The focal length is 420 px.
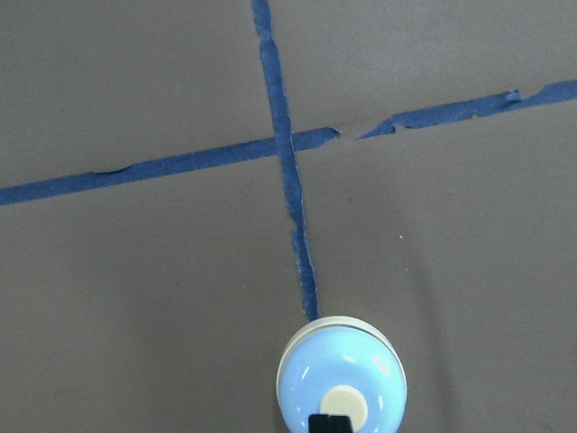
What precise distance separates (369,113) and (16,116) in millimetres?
204

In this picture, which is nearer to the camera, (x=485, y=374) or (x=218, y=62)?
(x=485, y=374)

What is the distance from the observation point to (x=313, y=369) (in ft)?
0.61

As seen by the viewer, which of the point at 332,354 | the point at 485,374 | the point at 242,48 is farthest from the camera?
the point at 242,48

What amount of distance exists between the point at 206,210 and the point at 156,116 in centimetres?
6.1

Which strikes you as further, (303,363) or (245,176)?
(245,176)

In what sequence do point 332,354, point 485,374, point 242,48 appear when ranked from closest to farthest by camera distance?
1. point 332,354
2. point 485,374
3. point 242,48

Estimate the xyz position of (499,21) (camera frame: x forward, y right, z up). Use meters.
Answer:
(0.222, 0.112, 0.104)

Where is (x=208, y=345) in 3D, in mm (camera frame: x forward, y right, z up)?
(226, -44, -71)

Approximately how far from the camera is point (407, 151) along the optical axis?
222 millimetres

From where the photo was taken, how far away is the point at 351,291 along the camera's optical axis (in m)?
0.22

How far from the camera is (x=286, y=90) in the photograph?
0.755 feet

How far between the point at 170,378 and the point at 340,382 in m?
0.10

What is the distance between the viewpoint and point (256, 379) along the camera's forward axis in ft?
0.73

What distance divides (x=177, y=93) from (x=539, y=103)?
0.20 meters

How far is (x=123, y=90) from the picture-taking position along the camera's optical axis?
0.24m

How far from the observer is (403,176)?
0.727 feet

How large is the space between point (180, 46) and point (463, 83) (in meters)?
0.16

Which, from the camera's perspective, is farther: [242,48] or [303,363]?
[242,48]

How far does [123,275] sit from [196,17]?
0.497 ft

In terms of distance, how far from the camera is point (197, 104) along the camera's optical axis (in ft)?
0.77

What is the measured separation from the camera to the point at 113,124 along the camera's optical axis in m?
0.24

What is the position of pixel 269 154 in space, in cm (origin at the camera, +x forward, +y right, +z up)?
(22.9, -1.1, 3.3)
